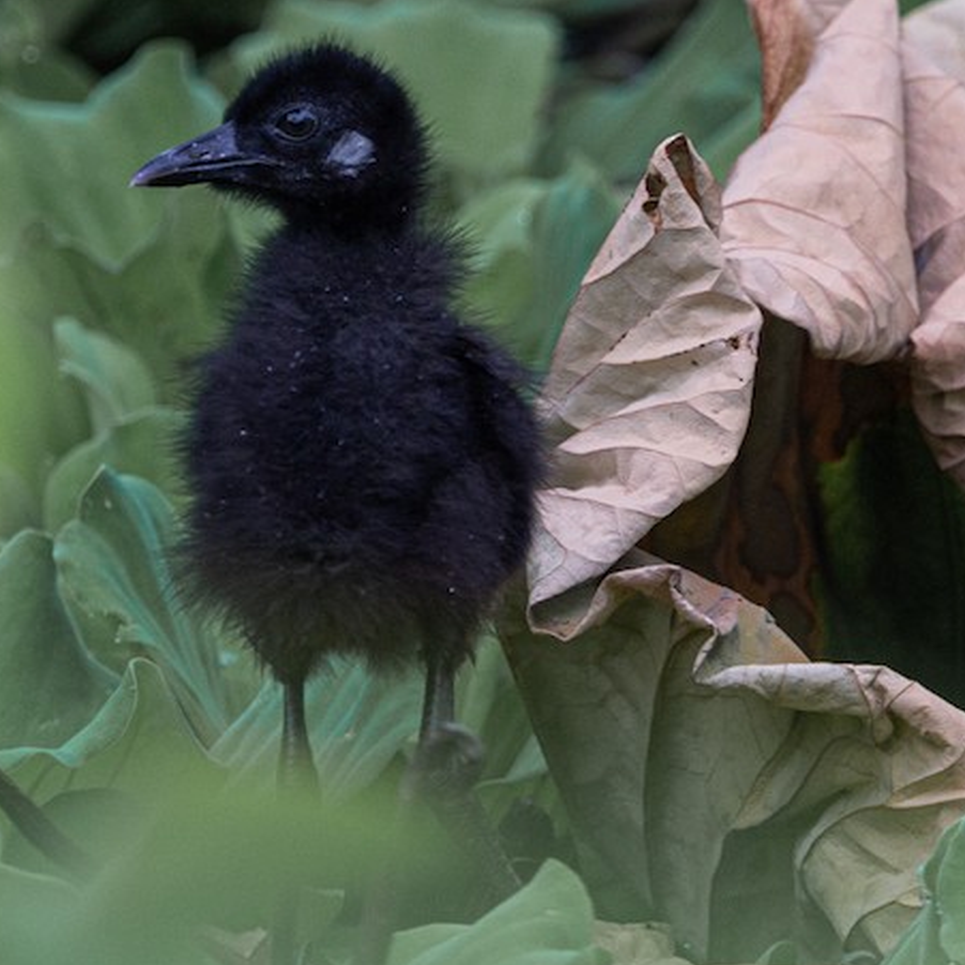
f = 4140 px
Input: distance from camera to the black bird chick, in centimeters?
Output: Approximately 57.9 centimetres
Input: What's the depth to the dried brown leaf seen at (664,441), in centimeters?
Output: Approximately 56.6 centimetres
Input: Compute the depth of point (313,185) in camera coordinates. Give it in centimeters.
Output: Approximately 63.9 centimetres
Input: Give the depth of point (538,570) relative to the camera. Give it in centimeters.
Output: Approximately 56.8 centimetres
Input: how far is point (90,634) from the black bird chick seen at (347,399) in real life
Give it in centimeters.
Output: Approximately 6.0 centimetres
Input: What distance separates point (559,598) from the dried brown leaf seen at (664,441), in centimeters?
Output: Approximately 2.6 centimetres
